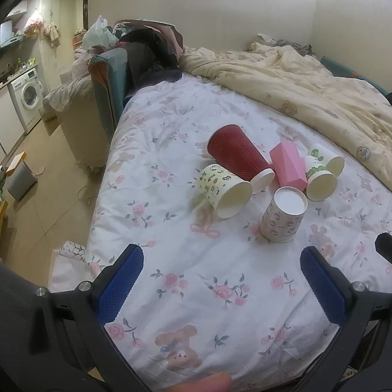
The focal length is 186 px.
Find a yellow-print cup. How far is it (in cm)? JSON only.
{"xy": [223, 190], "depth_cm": 26.4}
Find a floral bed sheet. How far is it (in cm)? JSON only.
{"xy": [190, 286], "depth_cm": 22.1}
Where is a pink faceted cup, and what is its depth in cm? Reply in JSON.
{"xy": [288, 166], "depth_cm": 34.0}
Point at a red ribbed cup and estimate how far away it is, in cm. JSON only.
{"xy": [240, 157], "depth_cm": 33.0}
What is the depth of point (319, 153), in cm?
39.1
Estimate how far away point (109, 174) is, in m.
0.321
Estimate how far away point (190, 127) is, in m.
0.466
